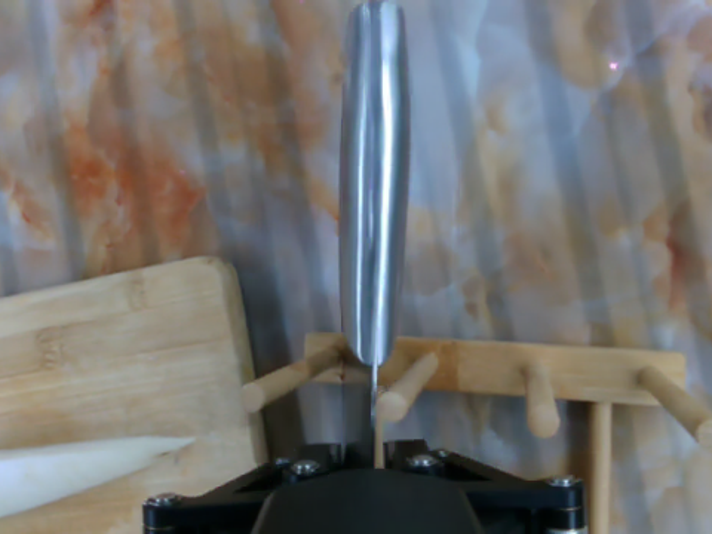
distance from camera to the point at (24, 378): 32.7 centimeters
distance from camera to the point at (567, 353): 27.4 centimeters
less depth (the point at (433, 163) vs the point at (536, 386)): the point at (536, 386)
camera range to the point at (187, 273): 30.9 centimeters
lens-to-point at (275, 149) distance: 31.8 centimeters
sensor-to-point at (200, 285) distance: 30.8 centimeters
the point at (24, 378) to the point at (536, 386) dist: 24.0 centimeters
